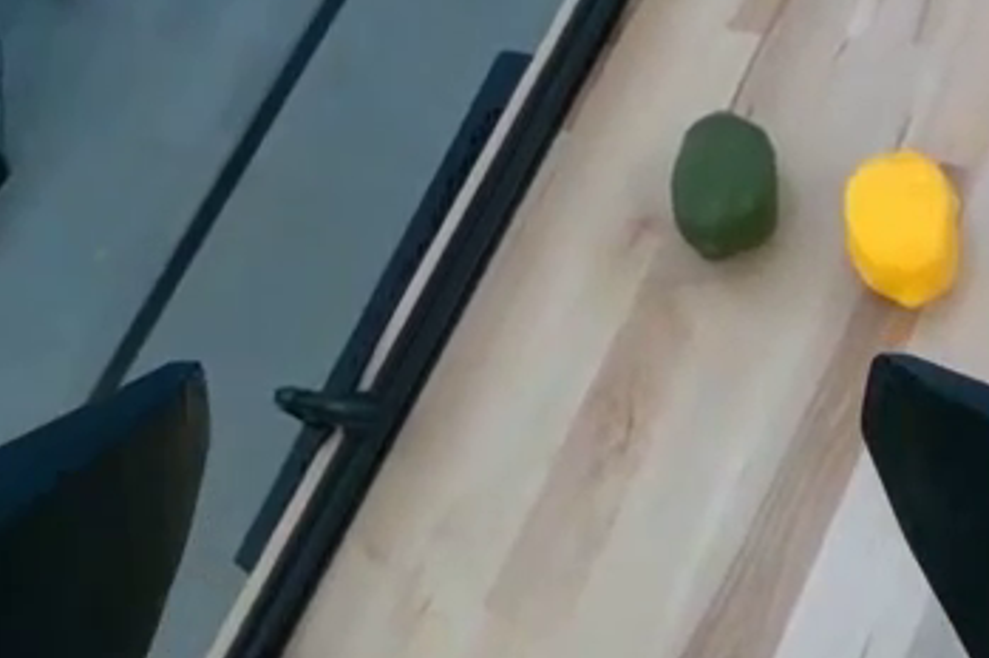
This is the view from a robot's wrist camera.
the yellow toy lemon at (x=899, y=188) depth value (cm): 39.7
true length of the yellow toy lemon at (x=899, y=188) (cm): 6.8
